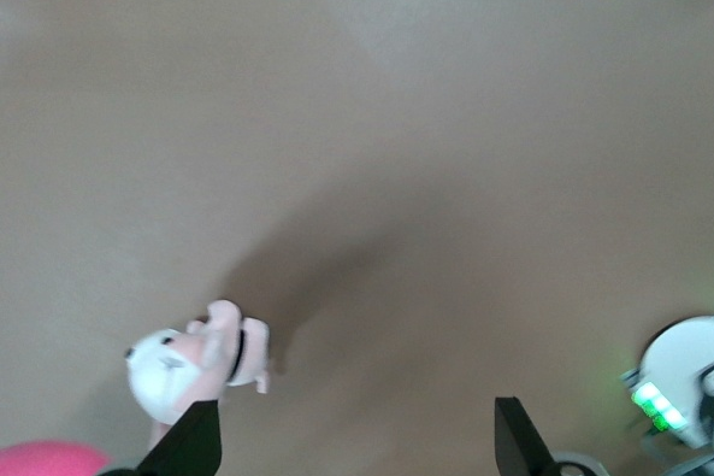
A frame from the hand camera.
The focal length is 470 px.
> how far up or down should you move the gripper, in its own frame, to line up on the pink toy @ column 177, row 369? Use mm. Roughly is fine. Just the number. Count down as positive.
137
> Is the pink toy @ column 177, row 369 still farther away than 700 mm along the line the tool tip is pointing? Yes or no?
No.
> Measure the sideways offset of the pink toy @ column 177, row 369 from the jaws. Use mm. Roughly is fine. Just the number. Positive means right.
-229
